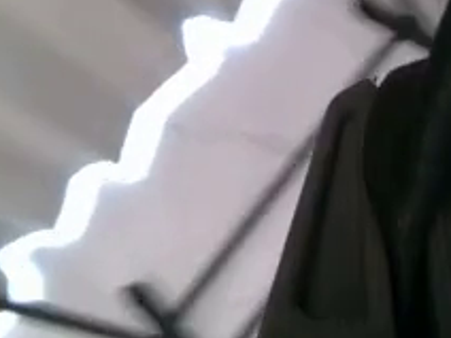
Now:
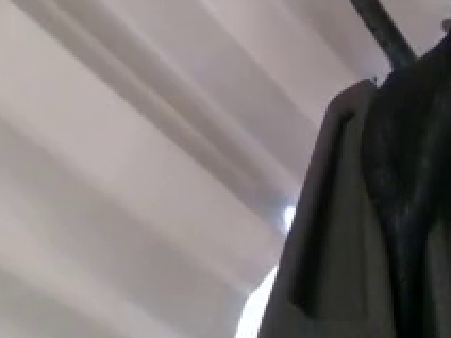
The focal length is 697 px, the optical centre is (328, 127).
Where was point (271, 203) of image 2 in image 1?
[170, 12]
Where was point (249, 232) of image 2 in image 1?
[146, 42]
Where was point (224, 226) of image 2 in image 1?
[119, 32]
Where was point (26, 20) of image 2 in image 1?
out of view
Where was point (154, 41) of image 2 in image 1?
out of view
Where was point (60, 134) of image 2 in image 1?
out of view
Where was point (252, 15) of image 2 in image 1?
out of view
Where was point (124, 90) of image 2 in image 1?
out of view
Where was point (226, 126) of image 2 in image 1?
out of view
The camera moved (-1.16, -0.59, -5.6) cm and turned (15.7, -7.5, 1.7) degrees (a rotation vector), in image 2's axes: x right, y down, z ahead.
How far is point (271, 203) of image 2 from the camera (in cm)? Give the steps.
Match in image 1: (170, 12)
Lens distortion: small
Corrected for the turn = (170, 12) rotated by (-15.7, 7.5, -1.7) degrees = (264, 208)
Parallax in x = 264 - 271 = -7 px, too small to triangulate
Depth ≈ 153.4 cm
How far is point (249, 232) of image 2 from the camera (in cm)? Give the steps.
Match in image 1: (146, 42)
Lens distortion: small
Corrected for the turn = (146, 42) rotated by (-15.7, 7.5, -1.7) degrees = (241, 238)
Parallax in x = 241 - 249 = -8 px, too small to triangulate
Depth ≈ 151.7 cm
